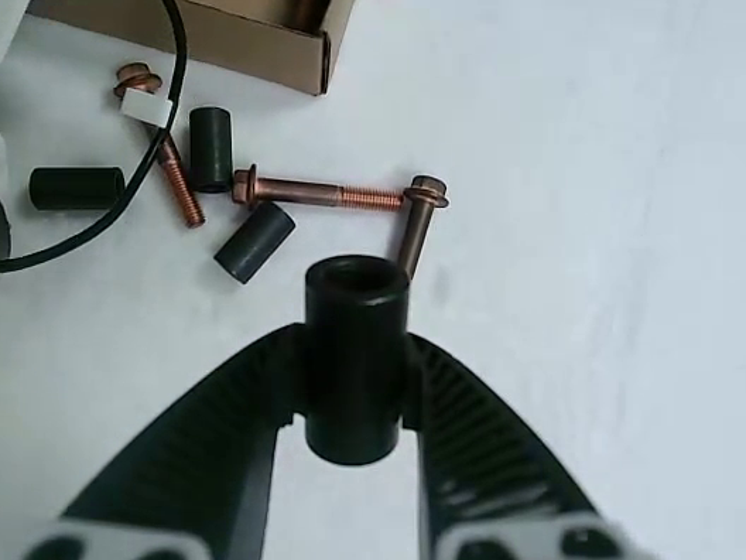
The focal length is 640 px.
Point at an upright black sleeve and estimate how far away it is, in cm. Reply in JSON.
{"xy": [355, 358], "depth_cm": 11.8}
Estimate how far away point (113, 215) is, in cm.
25.2
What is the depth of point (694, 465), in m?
0.271
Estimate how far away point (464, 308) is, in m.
0.275
